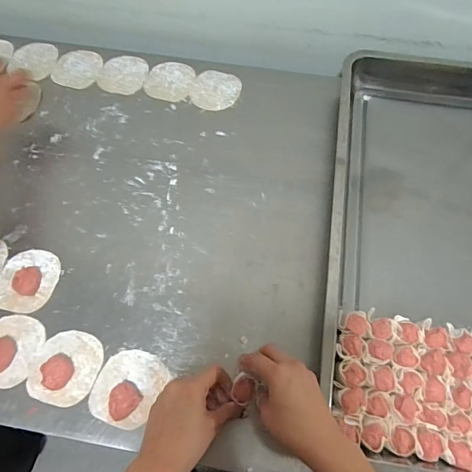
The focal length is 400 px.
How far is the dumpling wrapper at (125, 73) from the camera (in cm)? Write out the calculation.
Edge pixels: (98, 75), (146, 75)
Physical size ≈ 8.4 cm
Size in pixels = 146 − 98 = 48 px
Depth = focal length × physical size / size in pixels = 400 × 8.4 / 48 = 70.0 cm
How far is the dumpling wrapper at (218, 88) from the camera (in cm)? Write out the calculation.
Edge pixels: (190, 90), (241, 90)
Physical size ≈ 8.6 cm
Size in pixels = 241 − 190 = 51 px
Depth = focal length × physical size / size in pixels = 400 × 8.6 / 51 = 67.5 cm
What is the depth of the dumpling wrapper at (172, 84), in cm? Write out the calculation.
Edge pixels: (144, 82), (193, 82)
Physical size ≈ 8.4 cm
Size in pixels = 193 − 144 = 49 px
Depth = focal length × physical size / size in pixels = 400 × 8.4 / 49 = 68.6 cm
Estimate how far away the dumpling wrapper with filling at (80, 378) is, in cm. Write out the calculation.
Edge pixels: (81, 331), (48, 404)
Physical size ≈ 9.7 cm
Size in pixels = √((81 − 48)² + (404 − 331)²) = 80 px
Depth = focal length × physical size / size in pixels = 400 × 9.7 / 80 = 48.5 cm
